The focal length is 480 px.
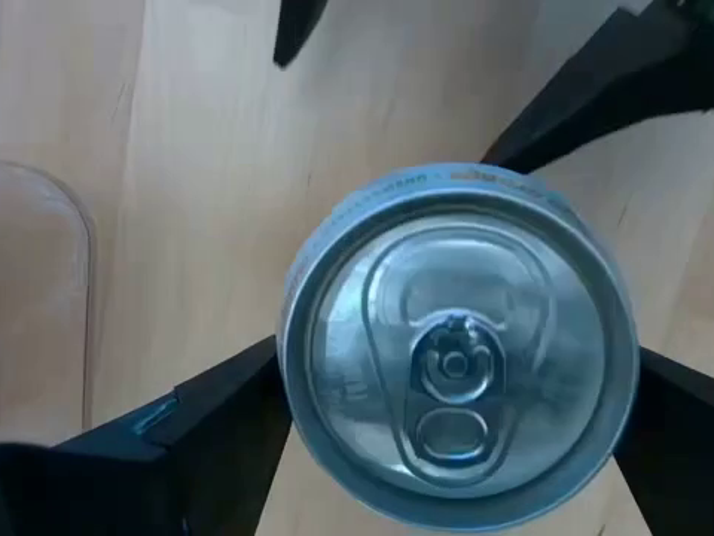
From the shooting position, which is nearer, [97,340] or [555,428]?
[555,428]

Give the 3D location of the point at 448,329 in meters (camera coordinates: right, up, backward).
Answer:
(0.015, -0.010, -0.080)

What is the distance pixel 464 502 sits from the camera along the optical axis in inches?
3.43

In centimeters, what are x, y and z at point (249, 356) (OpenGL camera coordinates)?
(-2.0, -1.7, -9.2)

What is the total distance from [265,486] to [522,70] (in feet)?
0.545

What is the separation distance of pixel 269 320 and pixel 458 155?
9.9 cm

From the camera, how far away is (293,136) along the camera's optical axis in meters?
0.181

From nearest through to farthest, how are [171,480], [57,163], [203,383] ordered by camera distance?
[171,480] < [203,383] < [57,163]

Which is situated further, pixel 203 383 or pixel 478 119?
pixel 478 119

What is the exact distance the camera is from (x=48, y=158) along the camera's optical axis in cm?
17.9

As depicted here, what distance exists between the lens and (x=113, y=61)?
17.3 centimetres

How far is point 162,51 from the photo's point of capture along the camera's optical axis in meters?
0.173

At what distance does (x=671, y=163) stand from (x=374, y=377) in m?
0.174

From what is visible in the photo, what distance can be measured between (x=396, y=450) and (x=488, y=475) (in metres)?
0.017

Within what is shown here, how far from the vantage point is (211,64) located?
0.175 m

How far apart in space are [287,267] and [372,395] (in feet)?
0.368

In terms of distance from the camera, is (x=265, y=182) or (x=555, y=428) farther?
(x=265, y=182)

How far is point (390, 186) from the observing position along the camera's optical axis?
83 millimetres

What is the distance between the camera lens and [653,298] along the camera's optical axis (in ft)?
0.656

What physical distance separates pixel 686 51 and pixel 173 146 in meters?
0.162

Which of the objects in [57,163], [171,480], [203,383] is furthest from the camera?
[57,163]

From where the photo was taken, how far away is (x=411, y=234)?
0.079 metres

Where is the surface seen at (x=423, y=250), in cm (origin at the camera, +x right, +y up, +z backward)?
(1.1, 0.3, -8.0)
